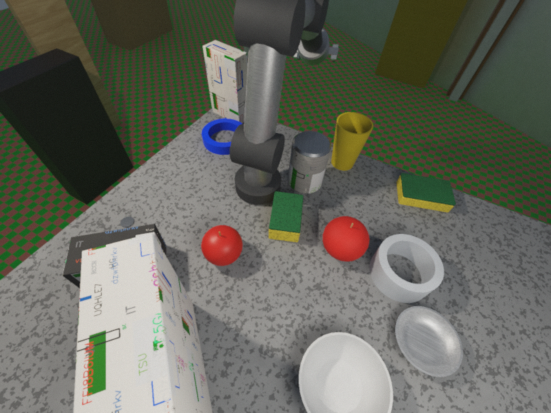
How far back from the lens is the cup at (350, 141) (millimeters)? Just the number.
559
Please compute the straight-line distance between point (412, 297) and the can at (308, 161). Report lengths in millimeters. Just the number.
280
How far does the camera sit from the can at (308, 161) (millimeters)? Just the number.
511
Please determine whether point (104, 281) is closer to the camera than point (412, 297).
Yep
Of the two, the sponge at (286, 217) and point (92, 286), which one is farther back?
sponge at (286, 217)
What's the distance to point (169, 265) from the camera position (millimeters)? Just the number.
320
